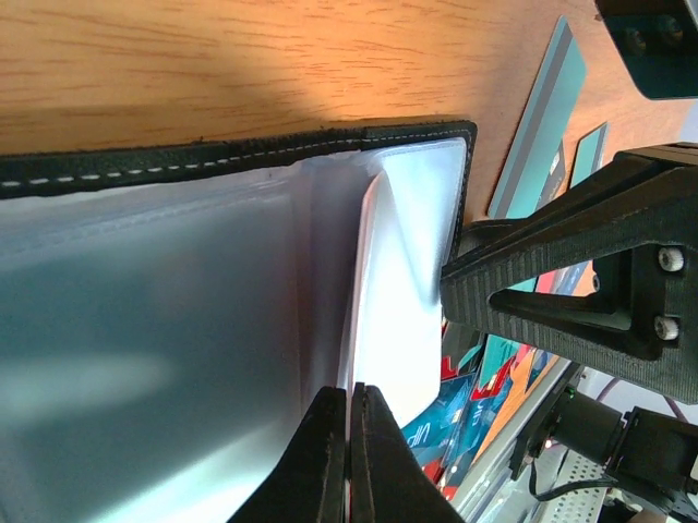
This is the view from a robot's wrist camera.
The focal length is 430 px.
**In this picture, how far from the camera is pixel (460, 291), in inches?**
5.5 in

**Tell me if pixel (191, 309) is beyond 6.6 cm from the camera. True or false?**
true

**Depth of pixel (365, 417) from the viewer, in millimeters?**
76 mm

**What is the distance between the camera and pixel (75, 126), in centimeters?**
6.2 cm

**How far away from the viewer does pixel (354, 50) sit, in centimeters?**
9.7 cm

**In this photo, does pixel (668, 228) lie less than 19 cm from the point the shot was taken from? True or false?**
true

